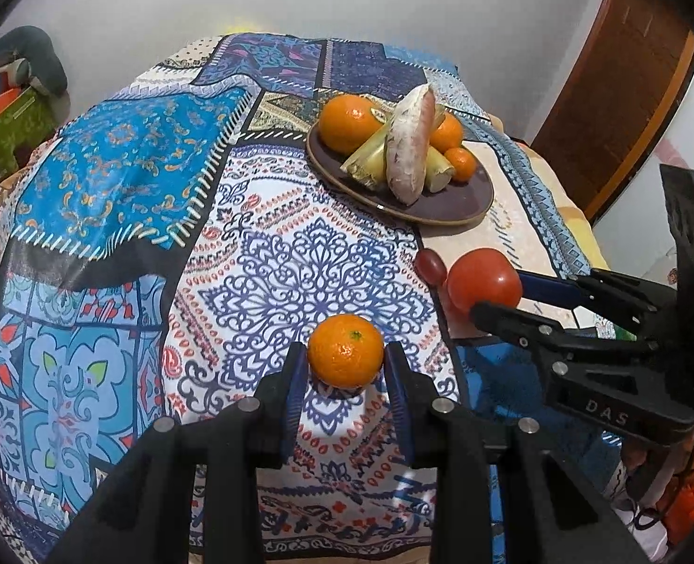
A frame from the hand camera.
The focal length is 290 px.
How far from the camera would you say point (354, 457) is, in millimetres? roughly 119 mm
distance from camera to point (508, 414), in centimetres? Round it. roughly 14 cm
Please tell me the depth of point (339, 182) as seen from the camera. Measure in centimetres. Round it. roughly 21 cm
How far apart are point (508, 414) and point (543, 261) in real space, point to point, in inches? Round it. roughly 7 in
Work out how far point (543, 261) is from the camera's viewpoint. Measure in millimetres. roughly 249 mm
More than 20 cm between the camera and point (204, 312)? no
